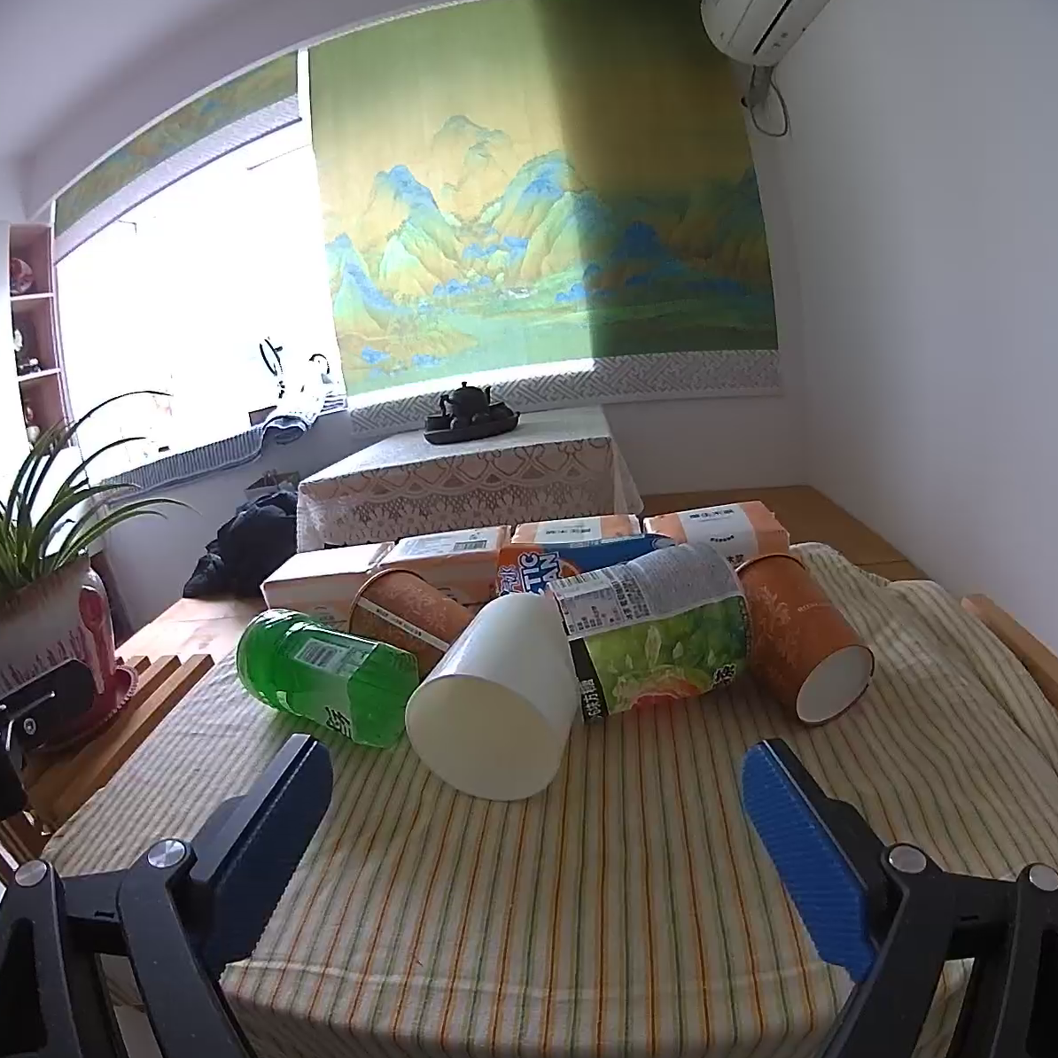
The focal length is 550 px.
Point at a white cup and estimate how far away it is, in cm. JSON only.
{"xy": [490, 716], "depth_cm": 23.2}
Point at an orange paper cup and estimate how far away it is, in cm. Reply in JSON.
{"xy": [810, 660], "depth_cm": 24.5}
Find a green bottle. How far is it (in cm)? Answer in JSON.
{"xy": [347, 684], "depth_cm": 27.1}
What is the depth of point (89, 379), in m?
2.19
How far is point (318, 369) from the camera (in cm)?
228.7
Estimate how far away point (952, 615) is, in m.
0.34
